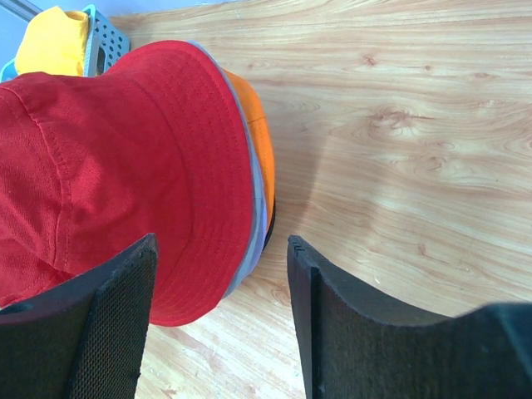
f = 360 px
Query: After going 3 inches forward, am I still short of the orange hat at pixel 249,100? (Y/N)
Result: Y
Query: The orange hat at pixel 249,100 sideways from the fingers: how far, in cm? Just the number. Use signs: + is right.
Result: 1.4
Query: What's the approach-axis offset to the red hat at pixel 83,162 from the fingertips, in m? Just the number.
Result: 0.054
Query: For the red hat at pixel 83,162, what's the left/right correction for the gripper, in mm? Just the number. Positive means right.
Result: -75
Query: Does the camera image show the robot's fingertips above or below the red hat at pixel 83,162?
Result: below
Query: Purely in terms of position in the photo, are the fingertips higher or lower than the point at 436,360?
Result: higher
